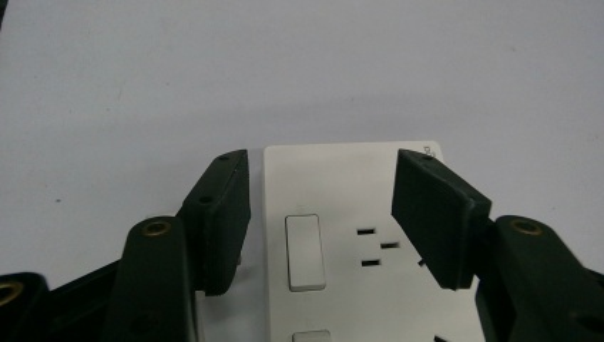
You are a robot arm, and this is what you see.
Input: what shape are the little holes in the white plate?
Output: they look like small, narrow rectangles.
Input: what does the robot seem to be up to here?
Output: maybe grasping a wall socket plate
Input: The spot at [469, 177] or the spot at [281, 180]: which one is nearer the camera?
Output: the spot at [281, 180]
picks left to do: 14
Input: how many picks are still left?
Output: 14 picks
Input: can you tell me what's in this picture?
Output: two dark gripper fingers are held over a white socket plate with switches, lying on a pale surface.
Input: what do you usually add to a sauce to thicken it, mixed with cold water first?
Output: cornstarch
